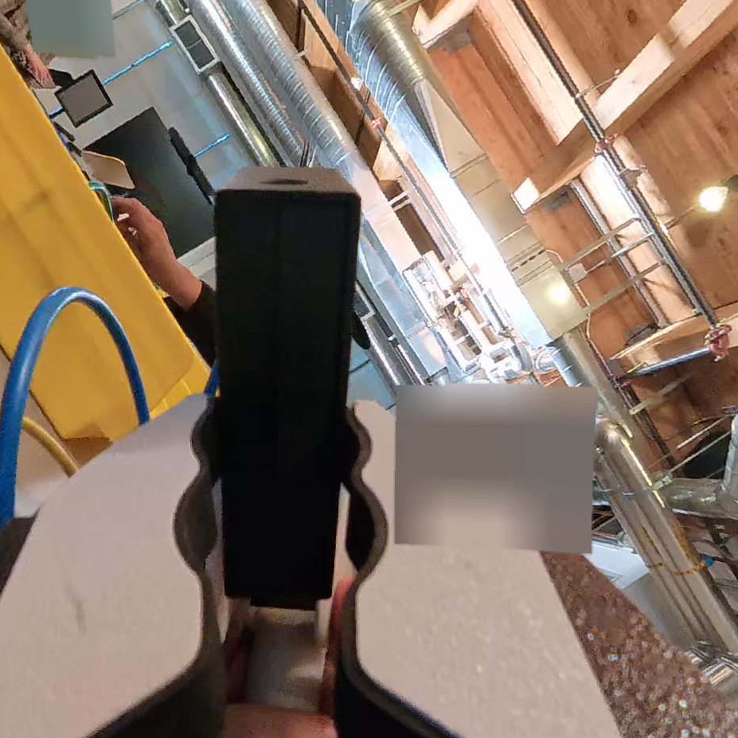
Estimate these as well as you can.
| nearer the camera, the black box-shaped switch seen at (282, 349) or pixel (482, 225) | the black box-shaped switch seen at (282, 349) |
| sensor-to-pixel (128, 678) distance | 6.3cm |
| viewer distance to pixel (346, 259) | 11.1cm |
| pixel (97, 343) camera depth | 39.0cm |
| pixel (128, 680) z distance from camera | 6.3cm |
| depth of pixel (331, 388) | 11.7cm |
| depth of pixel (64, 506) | 8.7cm |
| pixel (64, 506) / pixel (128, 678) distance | 3.4cm |
